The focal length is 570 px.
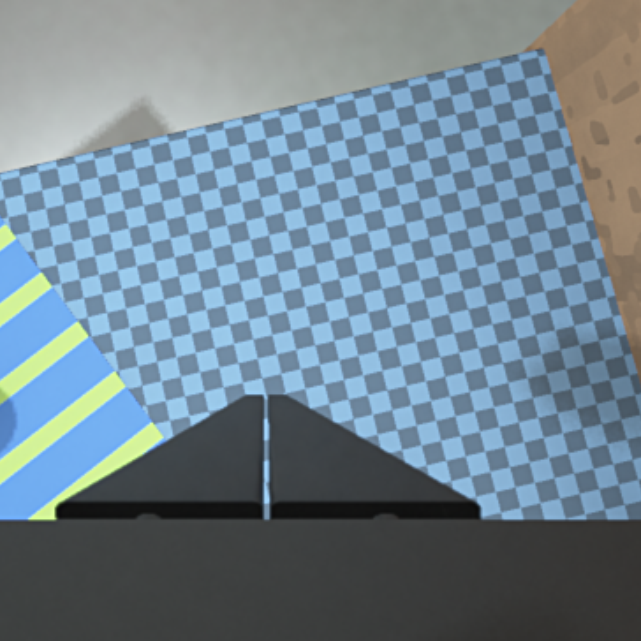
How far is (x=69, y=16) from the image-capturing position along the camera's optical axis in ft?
3.26

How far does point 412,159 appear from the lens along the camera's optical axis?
17.66 inches

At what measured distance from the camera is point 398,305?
0.45 m

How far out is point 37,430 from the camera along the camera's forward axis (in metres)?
0.42

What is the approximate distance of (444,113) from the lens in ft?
1.48

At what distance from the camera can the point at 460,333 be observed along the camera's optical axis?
457 mm

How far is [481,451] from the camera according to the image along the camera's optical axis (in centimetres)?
46.1

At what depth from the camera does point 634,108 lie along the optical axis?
0.38m

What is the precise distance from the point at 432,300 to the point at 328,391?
0.350ft

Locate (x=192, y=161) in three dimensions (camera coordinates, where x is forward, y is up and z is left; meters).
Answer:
(0.431, 0.125, 0.100)

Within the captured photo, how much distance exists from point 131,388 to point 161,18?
872 millimetres

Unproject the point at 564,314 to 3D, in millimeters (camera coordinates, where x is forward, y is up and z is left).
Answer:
(464, 7, -185)

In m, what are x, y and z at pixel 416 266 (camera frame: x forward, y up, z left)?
(0.452, 0.043, -0.074)

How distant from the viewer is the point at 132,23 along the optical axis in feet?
3.30
